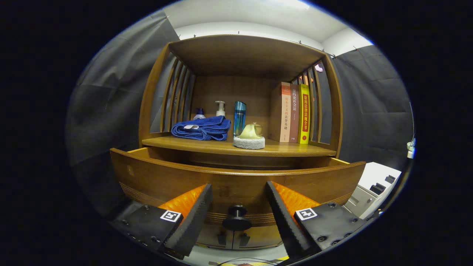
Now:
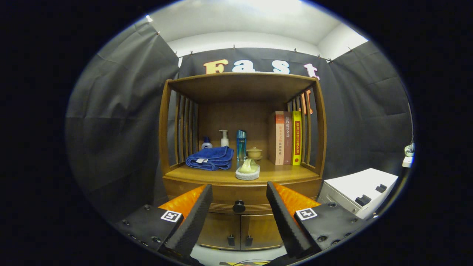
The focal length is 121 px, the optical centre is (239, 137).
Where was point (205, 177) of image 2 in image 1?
[193, 144]
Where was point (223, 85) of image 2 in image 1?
[227, 49]
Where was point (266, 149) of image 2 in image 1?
[267, 127]
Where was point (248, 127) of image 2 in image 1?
[249, 101]
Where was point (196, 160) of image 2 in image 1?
[184, 126]
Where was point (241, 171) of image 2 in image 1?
[242, 137]
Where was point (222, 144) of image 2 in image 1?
[218, 115]
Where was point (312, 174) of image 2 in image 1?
[325, 150]
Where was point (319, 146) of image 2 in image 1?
[333, 116]
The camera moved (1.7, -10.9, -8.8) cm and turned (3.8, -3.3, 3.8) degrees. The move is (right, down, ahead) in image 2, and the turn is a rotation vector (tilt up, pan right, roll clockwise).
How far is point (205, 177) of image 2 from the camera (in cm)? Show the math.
In image 1: (193, 144)
Lens distortion: too large to triangulate
Depth ≈ 38.1 cm
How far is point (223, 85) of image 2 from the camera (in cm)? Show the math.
In image 1: (227, 49)
Lens distortion: too large to triangulate
Depth ≈ 43.6 cm
